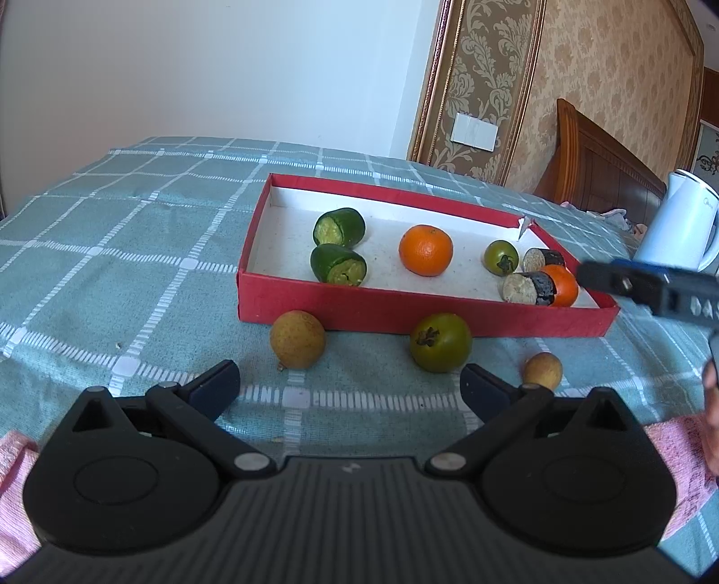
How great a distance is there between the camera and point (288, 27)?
638 mm

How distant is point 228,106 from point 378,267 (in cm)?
70.5

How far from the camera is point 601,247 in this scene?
1.667ft

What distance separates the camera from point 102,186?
1.028ft

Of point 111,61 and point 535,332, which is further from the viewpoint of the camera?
point 111,61

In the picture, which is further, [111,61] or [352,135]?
[352,135]

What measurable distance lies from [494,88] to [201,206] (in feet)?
3.016

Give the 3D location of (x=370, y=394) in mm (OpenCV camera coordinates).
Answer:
(10, 55, 159)

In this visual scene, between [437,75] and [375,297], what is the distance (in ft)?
2.672

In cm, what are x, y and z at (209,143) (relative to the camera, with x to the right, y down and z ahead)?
(-26.4, -26.5, 55.2)

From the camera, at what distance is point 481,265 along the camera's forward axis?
304mm

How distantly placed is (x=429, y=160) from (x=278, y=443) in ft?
2.937

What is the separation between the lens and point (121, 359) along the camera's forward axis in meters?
0.139

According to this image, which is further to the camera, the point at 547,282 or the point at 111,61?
the point at 111,61

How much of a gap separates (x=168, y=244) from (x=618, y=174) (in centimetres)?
180.3

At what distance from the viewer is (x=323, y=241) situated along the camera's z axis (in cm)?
25.6

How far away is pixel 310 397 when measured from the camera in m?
0.150

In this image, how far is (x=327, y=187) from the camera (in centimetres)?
32.6

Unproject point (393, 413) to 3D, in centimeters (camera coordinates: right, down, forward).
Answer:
(2.1, 6.2, 15.1)

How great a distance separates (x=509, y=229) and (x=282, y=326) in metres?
0.329

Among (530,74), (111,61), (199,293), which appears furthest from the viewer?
(530,74)

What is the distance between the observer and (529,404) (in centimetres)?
8.0

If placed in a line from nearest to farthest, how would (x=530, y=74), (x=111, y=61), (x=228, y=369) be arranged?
(x=228, y=369) → (x=111, y=61) → (x=530, y=74)
